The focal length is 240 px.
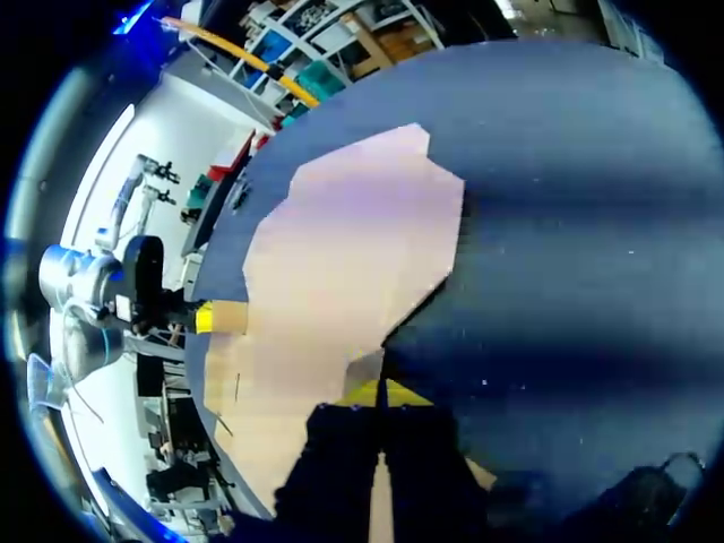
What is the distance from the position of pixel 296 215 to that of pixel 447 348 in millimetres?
207

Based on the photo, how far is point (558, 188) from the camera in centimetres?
9.5

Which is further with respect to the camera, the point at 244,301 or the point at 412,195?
the point at 244,301

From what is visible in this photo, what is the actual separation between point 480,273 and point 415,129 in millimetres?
146

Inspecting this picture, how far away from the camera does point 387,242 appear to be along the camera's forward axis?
15.2 centimetres

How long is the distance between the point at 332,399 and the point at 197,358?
42.9cm

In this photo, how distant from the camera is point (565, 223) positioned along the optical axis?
0.297 ft

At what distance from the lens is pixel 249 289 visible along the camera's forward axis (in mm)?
260

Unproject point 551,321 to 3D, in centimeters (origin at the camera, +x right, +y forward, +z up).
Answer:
(7.8, 8.6, -1.4)

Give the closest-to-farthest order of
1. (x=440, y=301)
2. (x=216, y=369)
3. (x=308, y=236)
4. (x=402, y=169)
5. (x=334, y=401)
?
1. (x=440, y=301)
2. (x=334, y=401)
3. (x=402, y=169)
4. (x=308, y=236)
5. (x=216, y=369)

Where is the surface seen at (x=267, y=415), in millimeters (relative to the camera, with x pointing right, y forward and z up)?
(-104, 182, -117)

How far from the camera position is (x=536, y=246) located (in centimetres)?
9.8

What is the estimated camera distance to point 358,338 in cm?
14.5

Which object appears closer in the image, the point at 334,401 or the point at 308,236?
the point at 334,401

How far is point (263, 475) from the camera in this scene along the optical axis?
0.17 m

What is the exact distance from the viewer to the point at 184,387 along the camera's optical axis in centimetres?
153.4

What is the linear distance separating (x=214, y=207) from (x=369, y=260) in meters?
1.25

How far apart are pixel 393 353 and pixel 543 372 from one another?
0.08m

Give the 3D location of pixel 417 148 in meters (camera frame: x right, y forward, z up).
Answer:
(0.031, 0.162, 0.112)

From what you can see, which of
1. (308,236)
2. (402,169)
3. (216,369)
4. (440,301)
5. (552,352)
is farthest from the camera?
(216,369)

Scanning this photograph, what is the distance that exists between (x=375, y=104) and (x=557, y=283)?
291 mm

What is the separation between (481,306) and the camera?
0.357ft

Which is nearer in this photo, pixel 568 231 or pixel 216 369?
pixel 568 231
